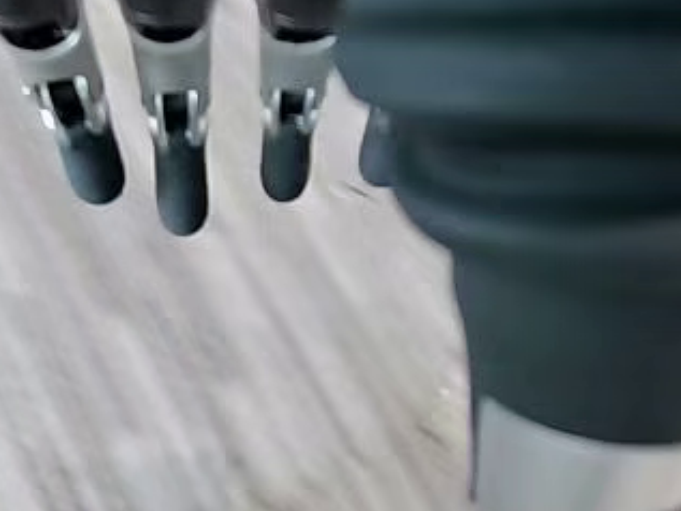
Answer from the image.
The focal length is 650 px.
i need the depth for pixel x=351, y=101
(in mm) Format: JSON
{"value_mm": 741}
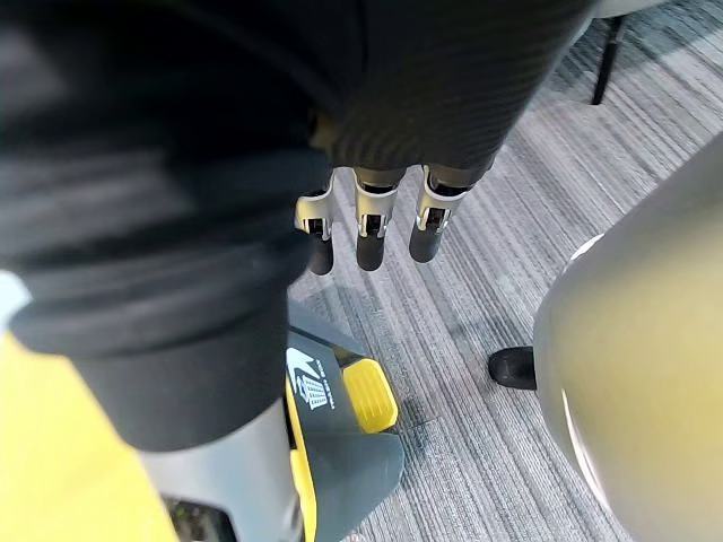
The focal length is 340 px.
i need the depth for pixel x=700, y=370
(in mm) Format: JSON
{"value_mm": 116}
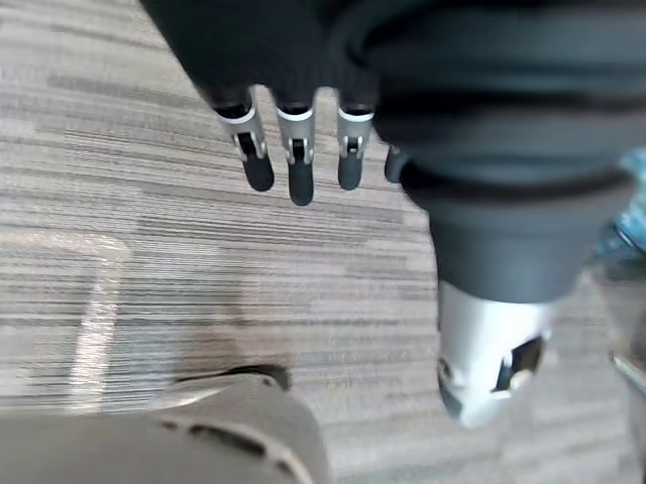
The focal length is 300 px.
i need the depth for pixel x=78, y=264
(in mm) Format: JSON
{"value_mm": 475}
